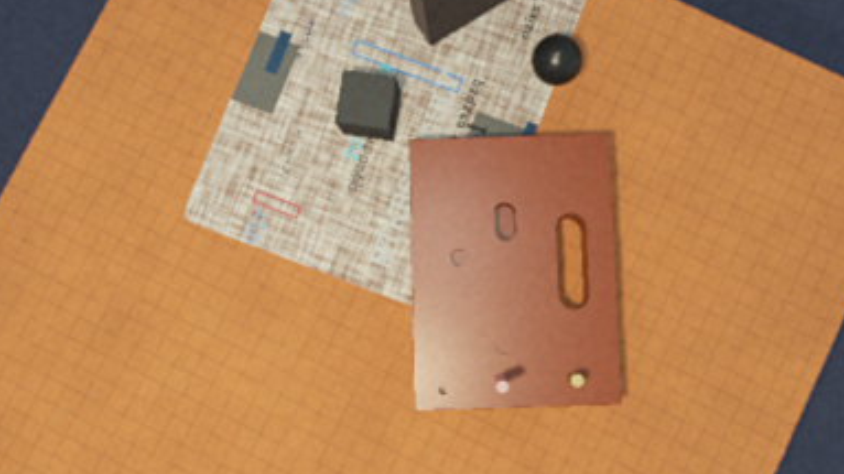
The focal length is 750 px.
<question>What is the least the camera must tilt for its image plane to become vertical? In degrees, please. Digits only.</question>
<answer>83</answer>
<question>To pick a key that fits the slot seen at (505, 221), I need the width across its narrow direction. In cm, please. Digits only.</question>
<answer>1.6</answer>
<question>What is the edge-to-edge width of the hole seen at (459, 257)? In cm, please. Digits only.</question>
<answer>1.3</answer>
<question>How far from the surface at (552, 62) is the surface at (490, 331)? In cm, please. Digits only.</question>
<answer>20.5</answer>
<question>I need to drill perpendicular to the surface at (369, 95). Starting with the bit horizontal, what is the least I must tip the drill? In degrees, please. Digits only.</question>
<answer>90</answer>
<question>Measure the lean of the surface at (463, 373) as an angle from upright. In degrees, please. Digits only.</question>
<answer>90</answer>
